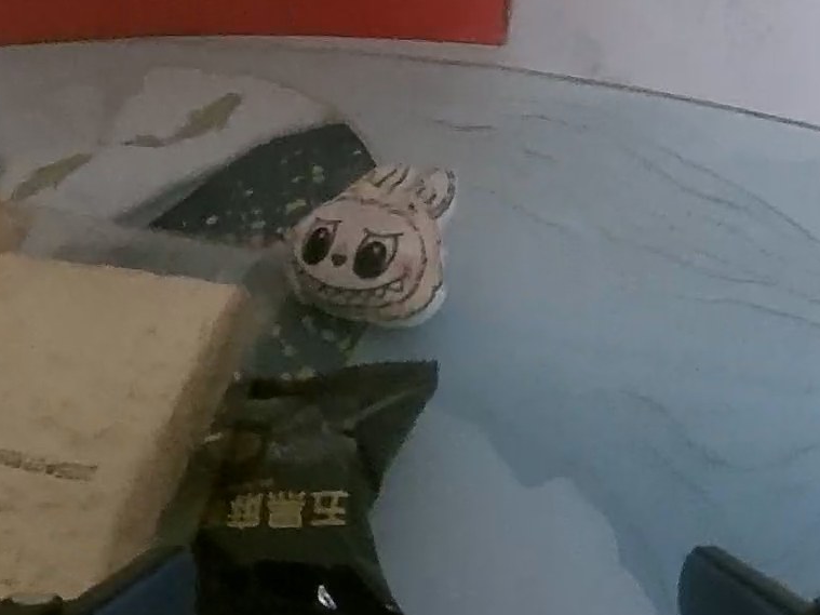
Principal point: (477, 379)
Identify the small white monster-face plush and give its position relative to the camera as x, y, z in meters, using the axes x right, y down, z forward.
-0.021, -0.029, 0.215
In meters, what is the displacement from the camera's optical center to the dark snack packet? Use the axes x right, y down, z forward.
-0.027, 0.038, 0.136
